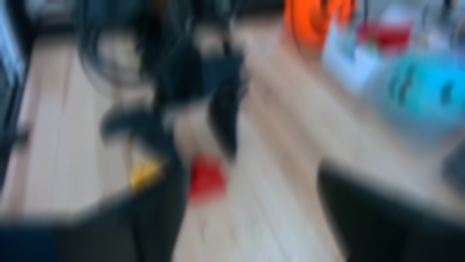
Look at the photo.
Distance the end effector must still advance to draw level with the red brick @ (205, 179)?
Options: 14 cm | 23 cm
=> 14 cm
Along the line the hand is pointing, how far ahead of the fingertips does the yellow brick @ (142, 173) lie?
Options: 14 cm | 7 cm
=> 14 cm
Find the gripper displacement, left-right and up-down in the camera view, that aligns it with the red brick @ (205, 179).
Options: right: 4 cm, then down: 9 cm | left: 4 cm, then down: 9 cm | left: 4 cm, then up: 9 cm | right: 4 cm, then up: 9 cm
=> left: 4 cm, then down: 9 cm
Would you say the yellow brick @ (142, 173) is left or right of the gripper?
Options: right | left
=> left
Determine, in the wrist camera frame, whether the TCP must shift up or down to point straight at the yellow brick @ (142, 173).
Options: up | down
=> down
